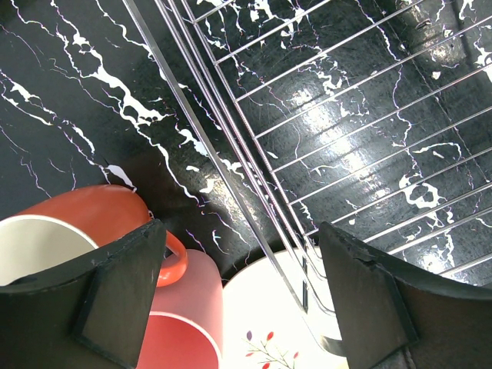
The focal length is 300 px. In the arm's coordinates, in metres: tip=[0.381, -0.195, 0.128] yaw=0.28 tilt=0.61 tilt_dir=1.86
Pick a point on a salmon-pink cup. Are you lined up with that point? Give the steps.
Salmon-pink cup: at (183, 334)
Where the gripper would land, going straight down: (245, 176)
Error right in the image ≈ -0.050 m
Error up in the image ≈ -0.123 m
Image right, in the arm's axes = (cos(yaw), sin(yaw)) = (cos(0.28), sin(0.28)) = (0.961, 0.276)
Image up, in the arm's axes = (-sin(yaw), cos(yaw)) = (-0.276, 0.961)
Move = error right × image right + error up × image up = -0.050 × (0.961, 0.276) + (-0.123) × (-0.276, 0.961) = (-0.014, -0.132) m
New position = tip + move = (0.381, -0.195) + (-0.014, -0.132) = (0.367, -0.327) m
Distance to move = √((-0.014)² + (-0.132)²) = 0.133 m
Lined up (within 0.02 m)? 0.133 ≥ 0.02, so no
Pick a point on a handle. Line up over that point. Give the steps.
Handle: at (170, 274)
Where the gripper would land, going straight down: (245, 176)
Error right in the image ≈ -0.047 m
Error up in the image ≈ -0.047 m
Image right, in the arm's axes = (cos(yaw), sin(yaw)) = (cos(0.28), sin(0.28)) = (0.961, 0.276)
Image up, in the arm's axes = (-sin(yaw), cos(yaw)) = (-0.276, 0.961)
Move = error right × image right + error up × image up = -0.047 × (0.961, 0.276) + (-0.047) × (-0.276, 0.961) = (-0.032, -0.058) m
New position = tip + move = (0.381, -0.195) + (-0.032, -0.058) = (0.349, -0.253) m
Distance to move = √((-0.032)² + (-0.058)²) = 0.066 m
Lined up before the move (within 0.02 m)? 0.066 ≥ 0.02, so no
